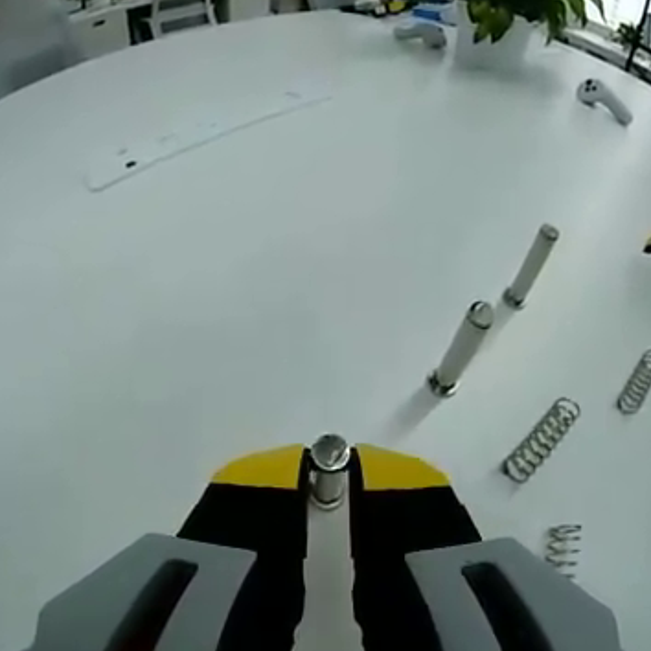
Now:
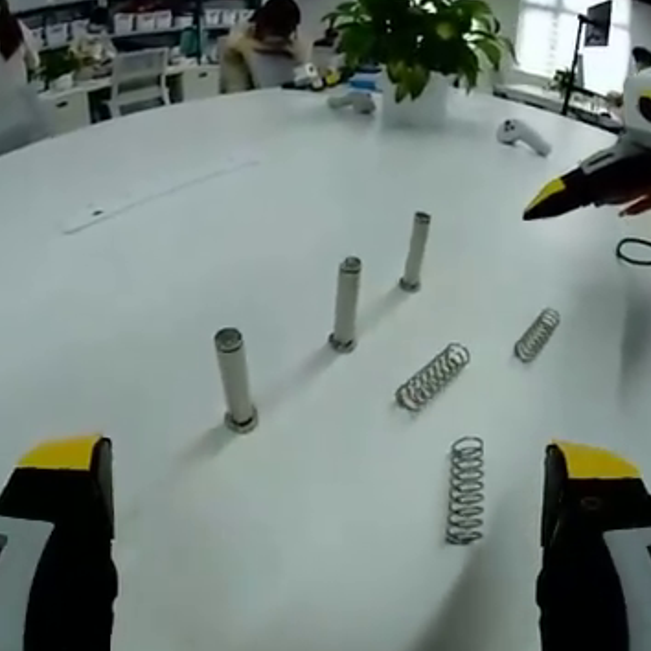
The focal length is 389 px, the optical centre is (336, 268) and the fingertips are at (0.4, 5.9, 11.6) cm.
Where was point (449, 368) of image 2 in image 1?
[559, 433]
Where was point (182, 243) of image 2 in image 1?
[236, 212]
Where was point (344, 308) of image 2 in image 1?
[459, 355]
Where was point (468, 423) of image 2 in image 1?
[568, 500]
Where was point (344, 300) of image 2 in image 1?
[462, 348]
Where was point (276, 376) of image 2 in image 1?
[368, 426]
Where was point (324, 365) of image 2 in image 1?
[422, 413]
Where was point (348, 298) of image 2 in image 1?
[467, 348]
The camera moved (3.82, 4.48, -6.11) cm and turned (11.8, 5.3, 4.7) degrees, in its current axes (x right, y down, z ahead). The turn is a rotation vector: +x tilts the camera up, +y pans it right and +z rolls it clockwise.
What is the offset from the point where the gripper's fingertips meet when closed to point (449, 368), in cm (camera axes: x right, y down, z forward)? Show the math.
Match in image 1: (559, 433)
Lens distortion: too large to triangulate
Estimated depth ≈ 20.9 cm
Right of the camera ≈ 6.4 cm
Down from the camera ≈ 5.7 cm
From the fingertips = (right, down, depth) - fingertips = (6.4, 5.7, 20.9) - (0.4, 5.9, 11.6) = (6.0, -0.2, 9.3) cm
Between the fingers? no
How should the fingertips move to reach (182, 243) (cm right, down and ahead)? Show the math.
Match in image 1: (236, 212)
Lens distortion: small
With the camera's turn undone = (236, 212) rotated by (-11.8, -5.3, -4.7) degrees = (196, 302)
Parallax in y = 302 - 243 = 59 px
Pixels from centre = 302 - 268 = 34 px
Depth = (focal length * move down - pixels from centre * move ahead) / parallax = (389 * 4.48 - 34 * (-6.11)) / 59 = (1742.72 - (-207.74)) / 59 = 1950.46 / 59 = 33.1 cm
Right of the camera ≈ -13.8 cm
Down from the camera ≈ -2.2 cm
From the fingertips = (right, down, depth) - fingertips = (-13.8, -2.2, 33.1) - (0.4, 5.9, 11.6) = (-14.2, -8.1, 21.5) cm
Between the fingers? no
